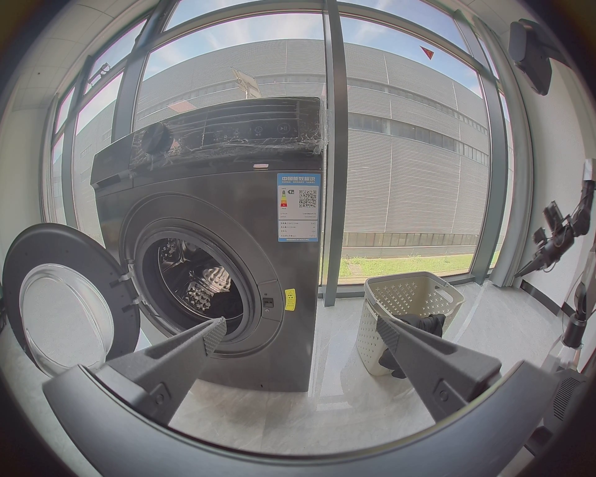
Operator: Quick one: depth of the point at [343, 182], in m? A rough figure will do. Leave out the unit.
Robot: 0.73
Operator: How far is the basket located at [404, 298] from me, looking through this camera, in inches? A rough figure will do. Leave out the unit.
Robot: 26
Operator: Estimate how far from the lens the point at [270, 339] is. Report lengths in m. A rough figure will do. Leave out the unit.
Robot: 0.35
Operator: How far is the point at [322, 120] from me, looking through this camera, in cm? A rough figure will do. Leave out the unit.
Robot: 21
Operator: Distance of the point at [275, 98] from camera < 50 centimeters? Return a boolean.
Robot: true
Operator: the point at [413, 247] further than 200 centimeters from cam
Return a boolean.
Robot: false
